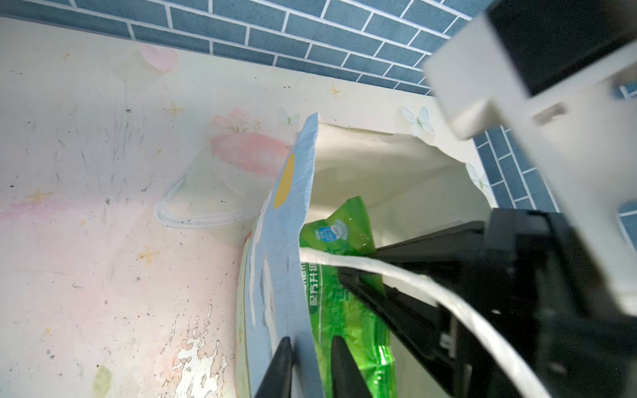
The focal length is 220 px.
Question: What is the remaining forward travel for the fingers to reach the green packet at (368, 350)?
Answer: That'd be 1.3 cm.

Question: Could you tell me the side and height adjustment to line the gripper up with the green packet at (368, 350)?
Answer: Shift 3.1 cm right and 2.6 cm down.

